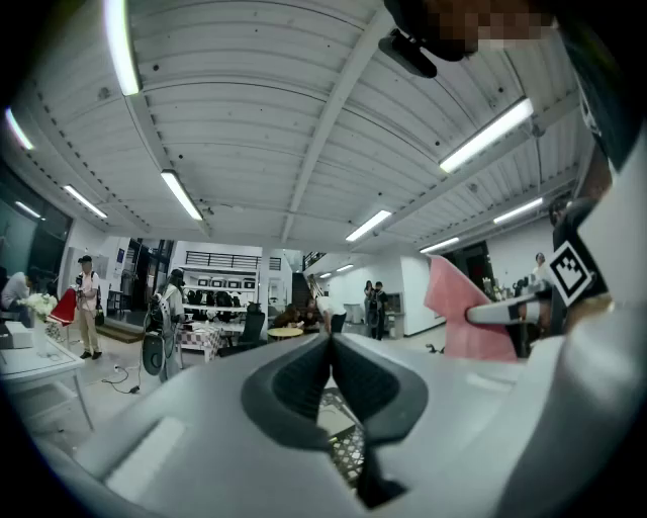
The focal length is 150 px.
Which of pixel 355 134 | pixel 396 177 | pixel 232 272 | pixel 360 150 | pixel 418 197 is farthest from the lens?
pixel 232 272

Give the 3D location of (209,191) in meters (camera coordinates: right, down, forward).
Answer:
(-1.915, -1.087, 2.001)

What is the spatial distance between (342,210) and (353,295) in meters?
3.639

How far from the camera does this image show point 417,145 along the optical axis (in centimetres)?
143.9

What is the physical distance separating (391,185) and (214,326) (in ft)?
11.867

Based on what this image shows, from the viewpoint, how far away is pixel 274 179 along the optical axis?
199.6cm

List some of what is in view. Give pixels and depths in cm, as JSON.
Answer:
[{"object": "cloth", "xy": [461, 319], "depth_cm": 17.6}]

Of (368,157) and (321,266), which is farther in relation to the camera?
(321,266)

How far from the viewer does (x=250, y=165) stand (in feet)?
5.524

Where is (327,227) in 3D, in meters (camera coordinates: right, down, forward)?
(-0.011, -0.737, 3.529)

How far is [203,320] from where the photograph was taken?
328.6 centimetres

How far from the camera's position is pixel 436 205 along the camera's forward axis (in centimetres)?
269.0

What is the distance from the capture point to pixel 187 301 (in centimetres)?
303.0

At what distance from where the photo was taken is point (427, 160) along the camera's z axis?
1638 mm

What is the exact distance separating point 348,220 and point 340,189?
1050mm

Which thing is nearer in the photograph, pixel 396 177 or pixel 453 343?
pixel 453 343

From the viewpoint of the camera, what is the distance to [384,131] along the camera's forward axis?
51.62 inches

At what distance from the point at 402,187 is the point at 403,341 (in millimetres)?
3613
